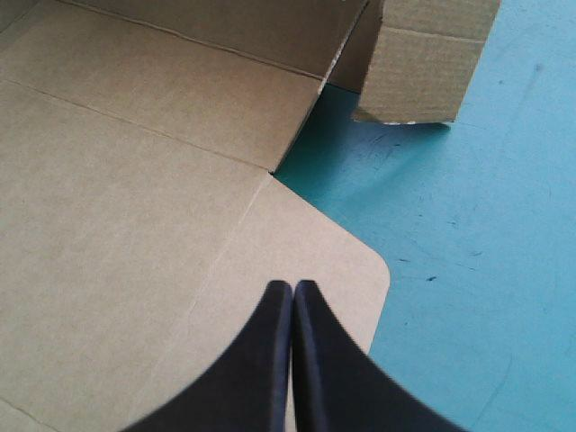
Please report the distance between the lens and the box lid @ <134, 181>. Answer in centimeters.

29.3

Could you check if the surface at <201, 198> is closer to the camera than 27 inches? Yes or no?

Yes

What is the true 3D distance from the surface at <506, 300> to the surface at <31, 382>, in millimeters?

258

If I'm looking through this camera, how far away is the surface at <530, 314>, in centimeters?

25.1

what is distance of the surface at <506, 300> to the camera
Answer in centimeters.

25.5

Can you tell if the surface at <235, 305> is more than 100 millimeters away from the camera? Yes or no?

Yes

